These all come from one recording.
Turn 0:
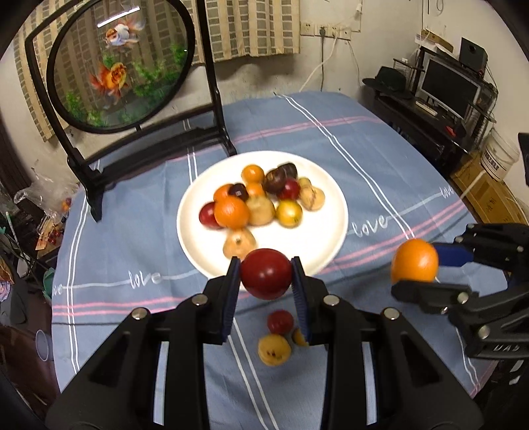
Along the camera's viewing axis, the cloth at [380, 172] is 35cm out.
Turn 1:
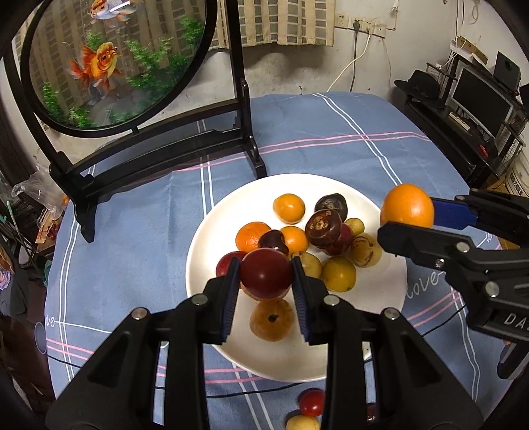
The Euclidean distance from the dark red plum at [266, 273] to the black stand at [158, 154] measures 29cm.
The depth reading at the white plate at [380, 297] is 19cm.
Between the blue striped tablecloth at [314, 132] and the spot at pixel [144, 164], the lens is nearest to the spot at pixel [144, 164].
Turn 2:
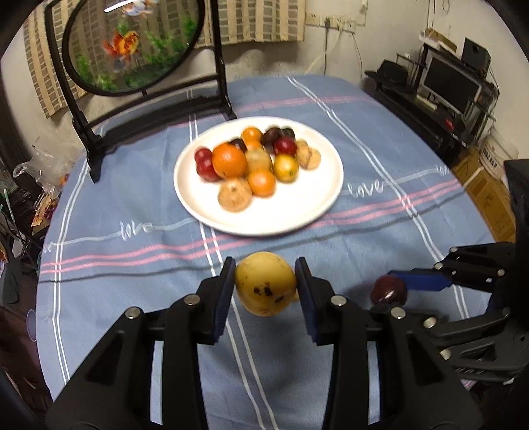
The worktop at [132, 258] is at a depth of 23cm.
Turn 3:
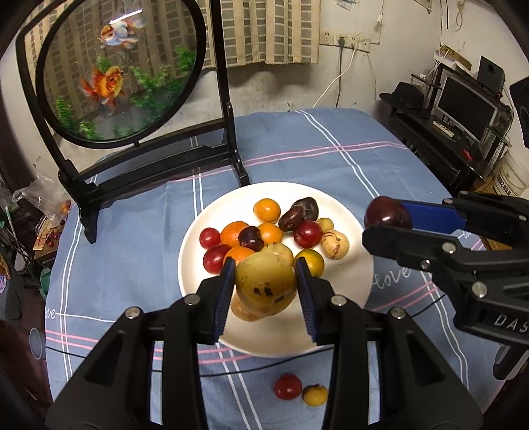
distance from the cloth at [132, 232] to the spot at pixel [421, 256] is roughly 38cm
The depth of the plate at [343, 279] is 24cm.
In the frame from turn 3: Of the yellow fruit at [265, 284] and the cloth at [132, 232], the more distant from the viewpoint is the cloth.
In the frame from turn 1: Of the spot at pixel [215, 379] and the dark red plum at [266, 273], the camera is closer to the dark red plum at [266, 273].
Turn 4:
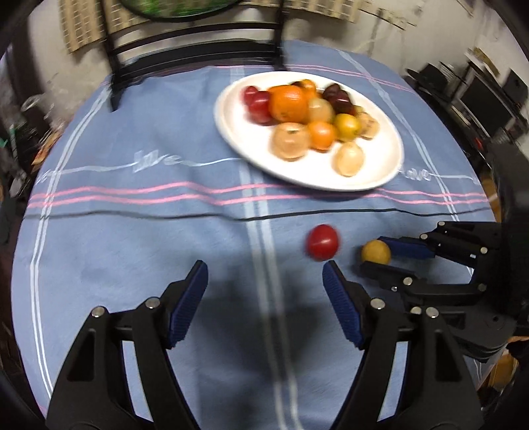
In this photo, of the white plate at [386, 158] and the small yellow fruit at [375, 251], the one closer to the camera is the small yellow fruit.
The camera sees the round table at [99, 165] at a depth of 20cm.
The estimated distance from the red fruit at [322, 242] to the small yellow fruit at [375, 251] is 5cm.
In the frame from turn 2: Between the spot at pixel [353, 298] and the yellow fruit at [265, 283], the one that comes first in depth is the yellow fruit at [265, 283].
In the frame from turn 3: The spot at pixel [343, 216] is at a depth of 29cm.
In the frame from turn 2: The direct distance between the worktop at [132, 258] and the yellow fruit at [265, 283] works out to 23cm.
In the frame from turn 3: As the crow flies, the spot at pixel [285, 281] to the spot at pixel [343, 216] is 21cm.
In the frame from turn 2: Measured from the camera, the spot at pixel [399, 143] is 36cm away.
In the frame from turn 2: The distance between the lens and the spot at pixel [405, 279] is 13cm.
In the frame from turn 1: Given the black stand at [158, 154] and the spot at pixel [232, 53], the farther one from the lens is the black stand at [158, 154].
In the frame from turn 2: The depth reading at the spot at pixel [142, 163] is 34cm.
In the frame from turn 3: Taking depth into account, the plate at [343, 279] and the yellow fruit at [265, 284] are 19cm apart.
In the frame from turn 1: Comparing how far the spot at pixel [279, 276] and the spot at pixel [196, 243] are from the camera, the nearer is the spot at pixel [279, 276].
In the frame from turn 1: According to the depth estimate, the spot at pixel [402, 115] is 43cm from the camera.
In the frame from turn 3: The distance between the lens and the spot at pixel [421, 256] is 7cm.
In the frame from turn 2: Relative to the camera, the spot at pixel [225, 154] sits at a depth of 25cm.
